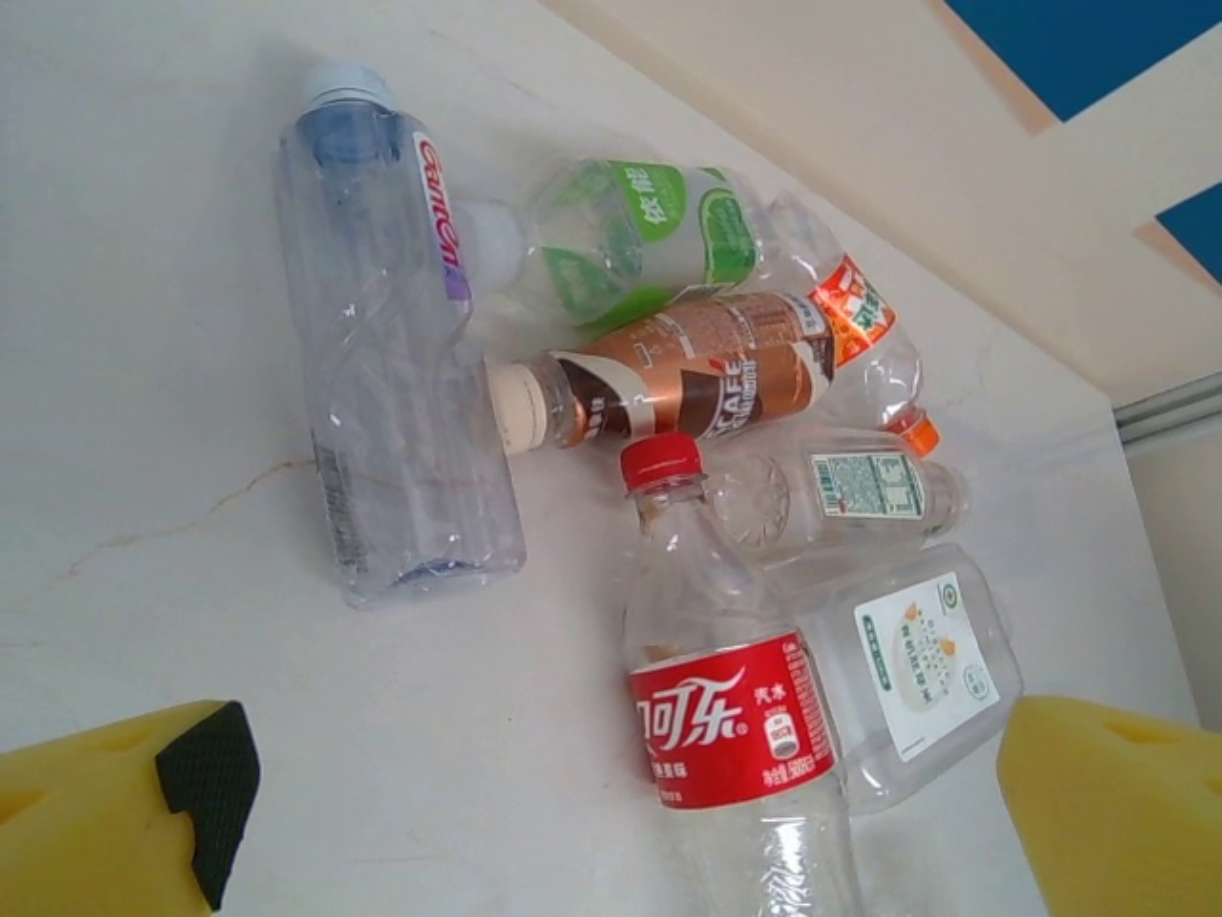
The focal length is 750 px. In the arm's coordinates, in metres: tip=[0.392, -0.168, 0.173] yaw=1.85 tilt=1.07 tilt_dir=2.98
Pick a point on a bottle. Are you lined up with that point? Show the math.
Bottle: pixel (422, 507)
Where the gripper would land if lowered straight down: (281, 791)
Gap right in the image ≈ 0.013 m
Gap up in the image ≈ 0.072 m
Image right, in the arm's axes = (cos(yaw), sin(yaw)) = (cos(1.85), sin(1.85)) = (-0.276, 0.961)
Image up, in the arm's axes = (-sin(yaw), cos(yaw)) = (-0.961, -0.276)
Move = gap right × image right + gap up × image up = 0.013 × (-0.276, 0.961) + 0.072 × (-0.961, -0.276) = (-0.073, -0.007) m
Goal = tip + move = (0.392, -0.168) + (-0.073, -0.007) = (0.319, -0.175) m
Length of the move = √((-0.073)² + (-0.007)²) = 0.073 m
Lined up (within 0.02 m)? 0.073 ≥ 0.02, so no
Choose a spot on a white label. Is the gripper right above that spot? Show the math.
White label: pixel (930, 677)
Where the gripper would land if lowered straight down: (281, 791)
Gap right in the image ≈ 0.238 m
Gap up in the image ≈ 0.047 m
Image right, in the arm's axes = (cos(yaw), sin(yaw)) = (cos(1.85), sin(1.85)) = (-0.276, 0.961)
Image up, in the arm's axes = (-sin(yaw), cos(yaw)) = (-0.961, -0.276)
Move = gap right × image right + gap up × image up = 0.238 × (-0.276, 0.961) + 0.047 × (-0.961, -0.276) = (-0.111, 0.216) m
Goal = tip + move = (0.392, -0.168) + (-0.111, 0.216) = (0.281, 0.048) m
Length of the move = √((-0.111)² + 0.216²) = 0.243 m
Lined up (within 0.02 m)? 0.243 ≥ 0.02, so no
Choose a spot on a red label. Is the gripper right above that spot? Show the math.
Red label: pixel (732, 721)
Where the gripper would land if lowered straight down: (281, 791)
Gap right in the image ≈ 0.118 m
Gap up in the image ≈ 0.021 m
Image right, in the arm's axes = (cos(yaw), sin(yaw)) = (cos(1.85), sin(1.85)) = (-0.276, 0.961)
Image up, in the arm's axes = (-sin(yaw), cos(yaw)) = (-0.961, -0.276)
Move = gap right × image right + gap up × image up = 0.118 × (-0.276, 0.961) + 0.021 × (-0.961, -0.276) = (-0.053, 0.108) m
Goal = tip + move = (0.392, -0.168) + (-0.053, 0.108) = (0.339, -0.060) m
Length of the move = √((-0.053)² + 0.108²) = 0.120 m
Lined up (within 0.02 m)? 0.120 ≥ 0.02, so no
